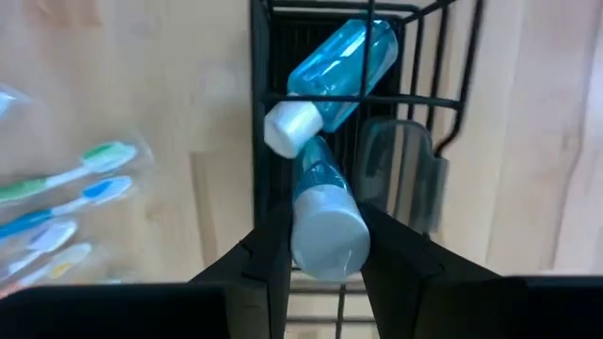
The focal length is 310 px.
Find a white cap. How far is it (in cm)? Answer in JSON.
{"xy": [294, 119], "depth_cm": 13.2}
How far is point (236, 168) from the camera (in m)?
0.213
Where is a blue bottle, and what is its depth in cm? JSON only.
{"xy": [327, 75], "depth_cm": 14.3}
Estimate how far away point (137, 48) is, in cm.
18.9
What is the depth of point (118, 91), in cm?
19.6
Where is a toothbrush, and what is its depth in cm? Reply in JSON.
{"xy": [104, 158], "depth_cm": 20.2}
